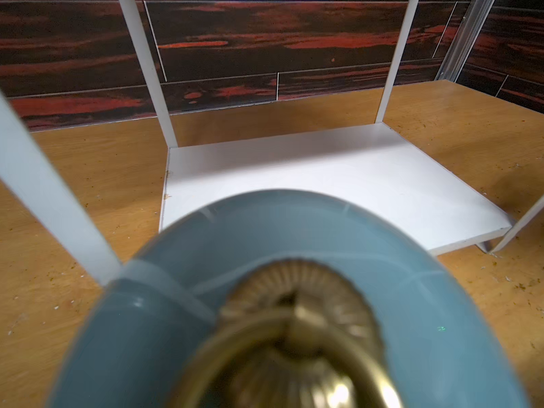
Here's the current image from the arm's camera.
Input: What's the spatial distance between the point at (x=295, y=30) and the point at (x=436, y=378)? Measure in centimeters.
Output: roughly 52.0 centimeters
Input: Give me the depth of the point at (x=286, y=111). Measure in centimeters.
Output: It's roughly 43.0 centimeters from the lens.
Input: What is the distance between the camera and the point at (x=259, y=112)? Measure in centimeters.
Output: It's about 42.5 centimeters away.
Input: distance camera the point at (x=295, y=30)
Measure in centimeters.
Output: Roughly 44.5 centimeters.
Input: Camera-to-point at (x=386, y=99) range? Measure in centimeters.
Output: Looks like 30.5 centimeters.
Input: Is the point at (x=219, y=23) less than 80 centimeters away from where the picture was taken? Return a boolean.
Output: True
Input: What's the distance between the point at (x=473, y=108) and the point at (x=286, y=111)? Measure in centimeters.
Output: I'd say 38.8 centimeters.
